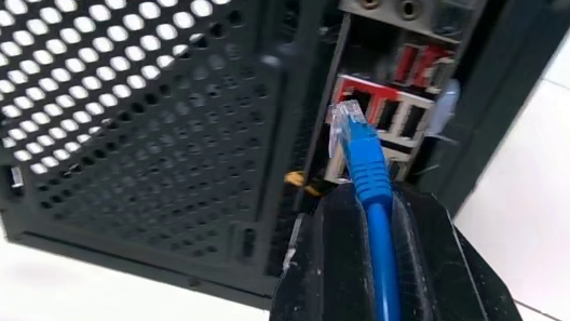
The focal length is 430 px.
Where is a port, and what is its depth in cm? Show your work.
Location: (416, 114)
Edges: (407, 137), (419, 107)
Span in the image = √((419 − 407)² + (137 − 107)²) = 32 px
True span ≈ 1.1 cm
Depth = focal length × true span / span in the image = 430 × 1.1 / 32 = 14.8 cm
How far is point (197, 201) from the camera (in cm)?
17.4
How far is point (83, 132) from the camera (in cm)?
15.7
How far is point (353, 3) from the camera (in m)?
0.120
